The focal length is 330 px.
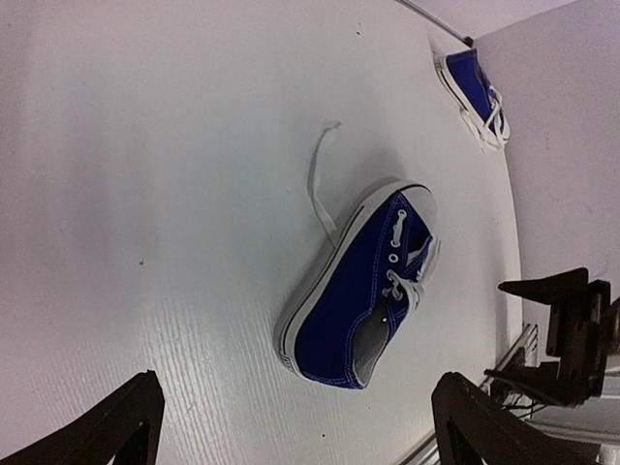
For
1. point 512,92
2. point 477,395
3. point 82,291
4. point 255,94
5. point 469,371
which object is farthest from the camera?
point 512,92

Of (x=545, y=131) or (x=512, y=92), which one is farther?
(x=512, y=92)

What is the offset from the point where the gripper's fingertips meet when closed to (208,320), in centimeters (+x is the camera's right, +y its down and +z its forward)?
(-7.1, 2.0, 14.4)

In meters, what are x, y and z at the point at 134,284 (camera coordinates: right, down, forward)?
(-0.117, 0.040, 0.208)

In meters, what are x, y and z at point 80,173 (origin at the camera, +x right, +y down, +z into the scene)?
(-0.153, -0.036, 0.191)

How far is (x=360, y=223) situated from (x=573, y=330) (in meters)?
0.22

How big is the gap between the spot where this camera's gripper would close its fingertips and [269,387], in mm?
192

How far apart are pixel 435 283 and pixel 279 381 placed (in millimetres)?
260

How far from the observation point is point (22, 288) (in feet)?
0.53

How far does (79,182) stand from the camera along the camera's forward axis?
0.625 feet

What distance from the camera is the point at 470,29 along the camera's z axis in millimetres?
644

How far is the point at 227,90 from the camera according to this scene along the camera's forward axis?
0.870 ft

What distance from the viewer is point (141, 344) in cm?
20.5

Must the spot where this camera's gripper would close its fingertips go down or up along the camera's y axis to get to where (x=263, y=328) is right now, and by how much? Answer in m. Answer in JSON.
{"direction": "down", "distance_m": 0.034}

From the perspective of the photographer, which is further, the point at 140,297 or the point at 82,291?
the point at 140,297

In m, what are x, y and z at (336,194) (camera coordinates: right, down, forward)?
(0.035, -0.032, 0.327)

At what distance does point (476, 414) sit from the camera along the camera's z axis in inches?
2.74

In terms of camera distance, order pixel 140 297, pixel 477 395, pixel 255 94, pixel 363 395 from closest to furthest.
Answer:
1. pixel 477 395
2. pixel 140 297
3. pixel 255 94
4. pixel 363 395

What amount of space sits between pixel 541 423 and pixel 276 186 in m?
0.84

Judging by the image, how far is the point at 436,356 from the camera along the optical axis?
41.4 centimetres

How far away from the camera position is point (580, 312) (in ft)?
0.67

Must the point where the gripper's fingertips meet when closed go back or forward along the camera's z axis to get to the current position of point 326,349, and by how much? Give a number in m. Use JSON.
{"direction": "forward", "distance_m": 0.159}

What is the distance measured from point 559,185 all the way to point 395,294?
611 millimetres

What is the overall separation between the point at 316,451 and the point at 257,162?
289mm

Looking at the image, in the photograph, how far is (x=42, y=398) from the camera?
0.508 ft

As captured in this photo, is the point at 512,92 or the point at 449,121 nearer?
the point at 449,121
